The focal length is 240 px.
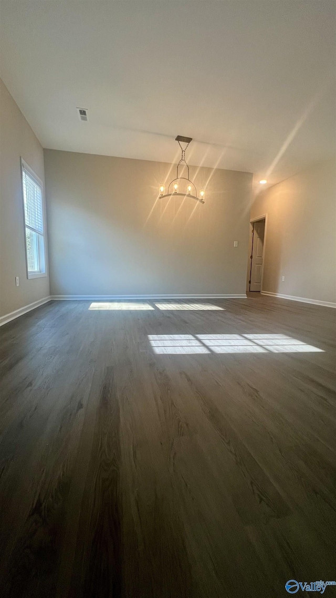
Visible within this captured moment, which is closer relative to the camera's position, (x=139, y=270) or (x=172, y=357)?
(x=172, y=357)

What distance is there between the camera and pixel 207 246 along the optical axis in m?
5.49

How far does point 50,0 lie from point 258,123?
9.22ft

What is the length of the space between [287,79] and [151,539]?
4058 millimetres

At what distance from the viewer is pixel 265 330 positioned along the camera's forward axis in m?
2.78

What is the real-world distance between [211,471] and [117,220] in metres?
4.81

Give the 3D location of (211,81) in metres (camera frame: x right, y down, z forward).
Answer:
(0.51, -2.55, 2.76)

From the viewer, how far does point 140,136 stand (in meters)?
3.96

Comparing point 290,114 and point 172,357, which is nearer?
point 172,357

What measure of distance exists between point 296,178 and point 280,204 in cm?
68

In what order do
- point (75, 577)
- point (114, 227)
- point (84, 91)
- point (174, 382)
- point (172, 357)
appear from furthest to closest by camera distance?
point (114, 227), point (84, 91), point (172, 357), point (174, 382), point (75, 577)

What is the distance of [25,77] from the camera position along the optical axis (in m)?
2.78

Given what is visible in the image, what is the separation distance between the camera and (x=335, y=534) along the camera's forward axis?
0.64 meters

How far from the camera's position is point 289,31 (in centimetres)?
219

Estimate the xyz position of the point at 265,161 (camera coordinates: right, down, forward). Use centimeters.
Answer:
(202, -283, 486)

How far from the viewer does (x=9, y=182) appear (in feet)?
9.84

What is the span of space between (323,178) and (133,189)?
3889 mm

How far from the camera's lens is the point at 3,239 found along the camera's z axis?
2.85 m

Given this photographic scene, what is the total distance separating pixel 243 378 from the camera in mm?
1567

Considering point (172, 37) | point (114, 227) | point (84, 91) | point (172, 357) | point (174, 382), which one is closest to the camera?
point (174, 382)

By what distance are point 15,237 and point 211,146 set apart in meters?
3.62

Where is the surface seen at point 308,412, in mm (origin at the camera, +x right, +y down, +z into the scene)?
(718, 579, 1202)

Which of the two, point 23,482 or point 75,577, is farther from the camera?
point 23,482
